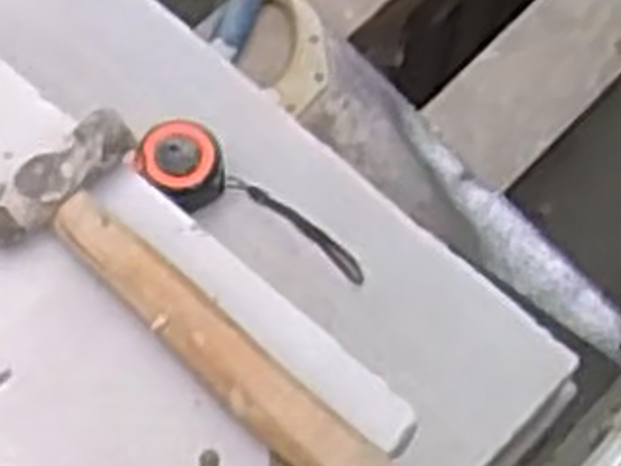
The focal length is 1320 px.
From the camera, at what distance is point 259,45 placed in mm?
1325

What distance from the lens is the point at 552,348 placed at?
1.013 m

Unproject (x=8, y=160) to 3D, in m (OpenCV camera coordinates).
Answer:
(-0.192, -0.046, 0.831)

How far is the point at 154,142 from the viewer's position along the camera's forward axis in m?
1.056

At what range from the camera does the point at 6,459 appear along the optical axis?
2.509 feet

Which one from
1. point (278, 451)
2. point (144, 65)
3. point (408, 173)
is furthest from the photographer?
point (408, 173)

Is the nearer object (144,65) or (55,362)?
(55,362)

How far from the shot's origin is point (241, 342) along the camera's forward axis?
76.3 centimetres

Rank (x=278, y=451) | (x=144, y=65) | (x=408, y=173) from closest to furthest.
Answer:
(x=278, y=451), (x=144, y=65), (x=408, y=173)

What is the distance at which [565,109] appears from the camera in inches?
51.76

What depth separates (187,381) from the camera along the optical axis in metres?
0.774

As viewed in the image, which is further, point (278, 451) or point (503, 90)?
point (503, 90)

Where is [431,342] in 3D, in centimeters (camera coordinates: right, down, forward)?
(9.4, 8.5, 103.1)

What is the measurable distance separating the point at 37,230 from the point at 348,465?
0.238 metres

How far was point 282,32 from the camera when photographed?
1.328m

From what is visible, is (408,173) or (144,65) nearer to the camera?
(144,65)

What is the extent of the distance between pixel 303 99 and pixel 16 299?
0.543 metres

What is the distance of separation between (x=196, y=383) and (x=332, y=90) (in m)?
0.568

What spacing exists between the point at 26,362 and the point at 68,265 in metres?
0.064

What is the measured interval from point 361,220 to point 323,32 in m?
0.313

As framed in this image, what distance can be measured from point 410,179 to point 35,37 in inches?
15.03

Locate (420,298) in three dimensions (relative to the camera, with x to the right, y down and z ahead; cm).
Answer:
(8.6, 5.1, 104.7)

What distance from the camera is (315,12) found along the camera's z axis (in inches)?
52.26
